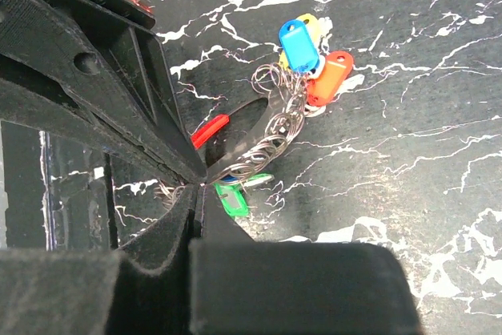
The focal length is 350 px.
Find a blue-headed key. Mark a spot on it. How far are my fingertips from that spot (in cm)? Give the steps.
Where the fingertips would meet: pixel (198, 192), depth ≈ 14.9 cm
Blue-headed key: pixel (297, 43), depth ≈ 26.8 cm
Forward = object depth − fingertip depth = 26.8 − 14.9 = 11.9 cm
Right of the fingertips ≈ 7.0 cm
Down from the fingertips ≈ -10.0 cm
Total distance = √(forward² + right² + down²) = √(11.9² + 7.0² + (-10.0)²) = 17.0 cm
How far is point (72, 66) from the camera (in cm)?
12.1
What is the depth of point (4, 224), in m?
0.346
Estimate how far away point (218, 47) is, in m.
0.297
